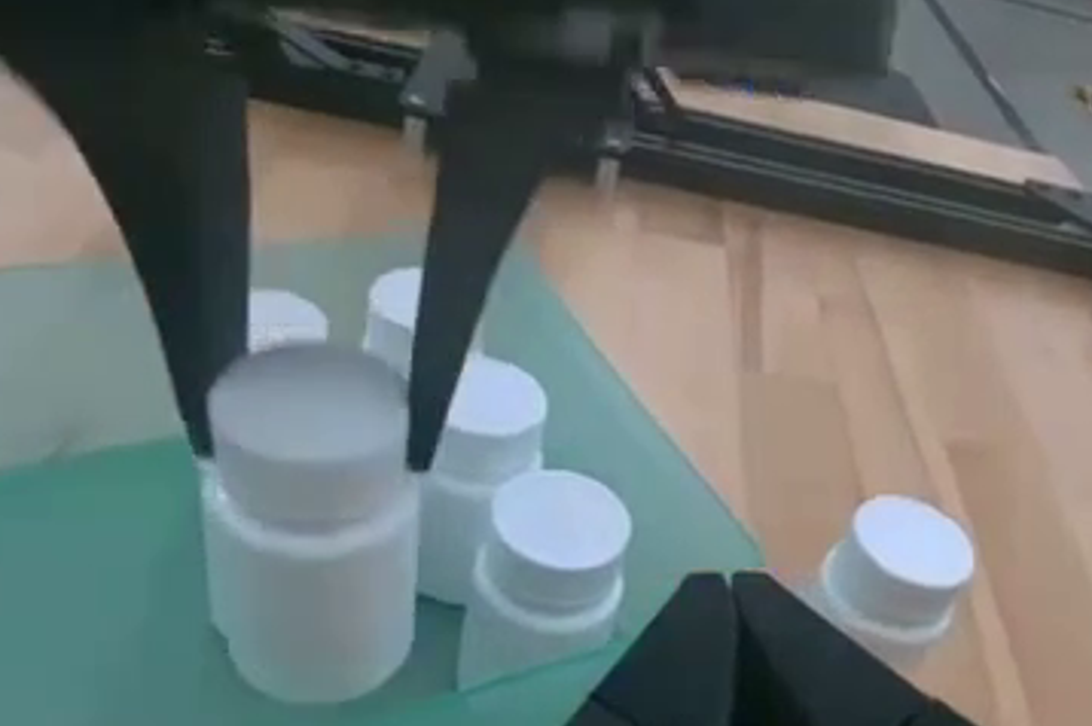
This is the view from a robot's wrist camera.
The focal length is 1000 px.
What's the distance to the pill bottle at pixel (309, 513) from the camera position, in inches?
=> 7.2 inches
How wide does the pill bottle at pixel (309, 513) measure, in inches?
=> 1.6 inches
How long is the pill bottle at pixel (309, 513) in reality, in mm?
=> 75 millimetres
